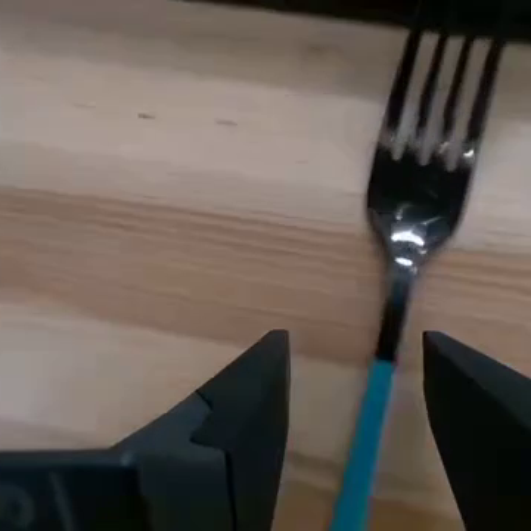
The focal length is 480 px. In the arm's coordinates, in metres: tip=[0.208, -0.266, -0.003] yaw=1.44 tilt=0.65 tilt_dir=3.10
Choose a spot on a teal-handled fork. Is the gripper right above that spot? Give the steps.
Teal-handled fork: at (404, 252)
Going straight down, the gripper lands at: (362, 349)
Error right in the picture ≈ 0.011 m
Error up in the picture ≈ 0.025 m
Picture right, in the arm's axes = (cos(yaw), sin(yaw)) = (cos(1.44), sin(1.44)) = (0.130, 0.991)
Picture up, in the arm's axes = (-sin(yaw), cos(yaw)) = (-0.991, 0.130)
Move = error right × picture right + error up × picture up = 0.011 × (0.130, 0.991) + 0.025 × (-0.991, 0.130) = (-0.023, 0.014) m
Target = tip + move = (0.208, -0.266) + (-0.023, 0.014) = (0.185, -0.252) m
Length of the move = √((-0.023)² + 0.014²) = 0.027 m
Lined up (within 0.02 m)? 0.027 ≥ 0.02, so no
